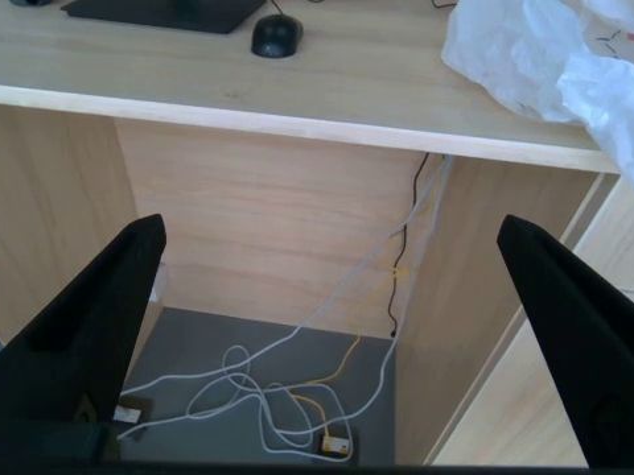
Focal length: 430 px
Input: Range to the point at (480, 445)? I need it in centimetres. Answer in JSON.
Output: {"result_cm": 70.2}
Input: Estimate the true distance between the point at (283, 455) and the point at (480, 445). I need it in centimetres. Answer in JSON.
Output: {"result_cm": 51.4}
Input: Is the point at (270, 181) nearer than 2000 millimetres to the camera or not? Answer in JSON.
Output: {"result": true}
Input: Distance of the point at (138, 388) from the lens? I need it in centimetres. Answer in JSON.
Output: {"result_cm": 112.2}
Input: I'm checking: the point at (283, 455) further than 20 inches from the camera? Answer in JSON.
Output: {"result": true}
